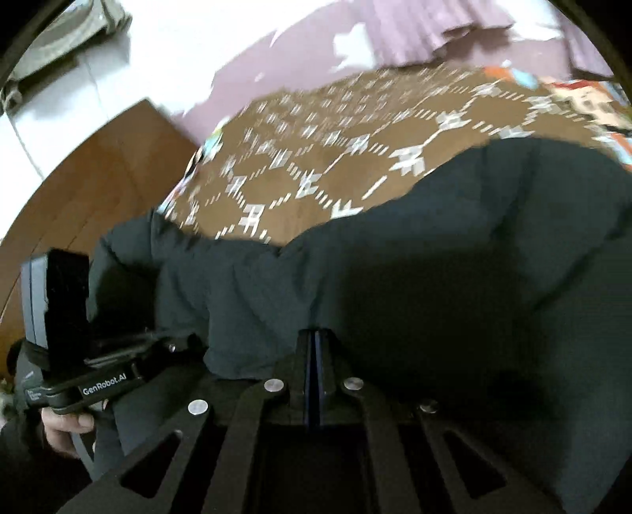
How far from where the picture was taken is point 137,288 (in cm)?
18.9

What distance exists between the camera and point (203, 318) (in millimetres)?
168

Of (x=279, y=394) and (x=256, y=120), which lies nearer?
(x=279, y=394)

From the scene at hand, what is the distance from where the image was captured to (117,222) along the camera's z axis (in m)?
0.720

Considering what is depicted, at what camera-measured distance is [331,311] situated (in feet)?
0.369

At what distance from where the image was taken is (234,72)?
689mm

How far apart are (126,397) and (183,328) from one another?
7.7cm

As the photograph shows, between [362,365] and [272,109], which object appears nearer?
[362,365]

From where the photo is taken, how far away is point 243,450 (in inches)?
1.81

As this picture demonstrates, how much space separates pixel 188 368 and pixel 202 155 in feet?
2.598

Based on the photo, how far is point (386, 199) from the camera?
16.7 centimetres

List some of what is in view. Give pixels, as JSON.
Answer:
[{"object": "jacket", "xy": [455, 276]}]

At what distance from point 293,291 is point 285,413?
70 mm

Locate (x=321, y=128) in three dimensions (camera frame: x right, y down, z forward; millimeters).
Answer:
(15, -228, 330)

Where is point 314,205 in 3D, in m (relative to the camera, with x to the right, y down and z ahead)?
(0.003, -0.061, 0.208)

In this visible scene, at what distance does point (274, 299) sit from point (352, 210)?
0.313 feet

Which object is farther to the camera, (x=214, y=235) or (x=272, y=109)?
(x=272, y=109)

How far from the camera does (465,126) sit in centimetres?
14.8
